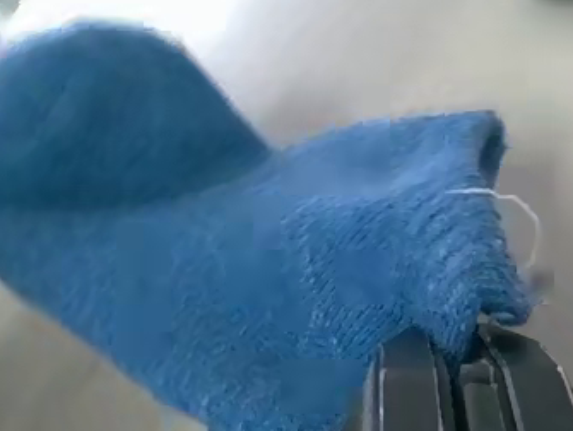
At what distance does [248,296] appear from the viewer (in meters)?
0.129

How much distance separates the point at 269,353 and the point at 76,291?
0.055 meters

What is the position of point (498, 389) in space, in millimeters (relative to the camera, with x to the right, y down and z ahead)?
(23, 19, 70)

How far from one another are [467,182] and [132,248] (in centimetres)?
8.1

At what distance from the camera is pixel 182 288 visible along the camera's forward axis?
14.1 cm

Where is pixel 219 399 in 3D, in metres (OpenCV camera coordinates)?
(-0.012, 0.034, 0.125)

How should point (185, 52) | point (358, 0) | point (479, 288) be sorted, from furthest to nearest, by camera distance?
point (358, 0)
point (185, 52)
point (479, 288)

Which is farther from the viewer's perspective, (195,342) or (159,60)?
(159,60)

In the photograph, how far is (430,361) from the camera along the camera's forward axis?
0.077 metres

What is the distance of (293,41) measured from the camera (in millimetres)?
272

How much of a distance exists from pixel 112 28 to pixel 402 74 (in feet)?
0.293

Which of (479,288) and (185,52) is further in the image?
(185,52)

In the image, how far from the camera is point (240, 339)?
12.7 centimetres

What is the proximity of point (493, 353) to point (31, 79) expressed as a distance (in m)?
0.143

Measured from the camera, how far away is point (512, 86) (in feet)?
0.615

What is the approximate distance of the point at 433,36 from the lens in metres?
0.219

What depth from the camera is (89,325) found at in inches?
5.91

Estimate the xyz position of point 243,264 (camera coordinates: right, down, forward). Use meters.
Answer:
(-0.008, 0.010, 0.133)

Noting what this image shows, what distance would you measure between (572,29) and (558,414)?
0.482 ft

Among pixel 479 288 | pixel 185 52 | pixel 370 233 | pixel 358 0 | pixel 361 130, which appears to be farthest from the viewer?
pixel 358 0

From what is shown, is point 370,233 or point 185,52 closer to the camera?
point 370,233

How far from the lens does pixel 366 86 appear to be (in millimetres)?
230
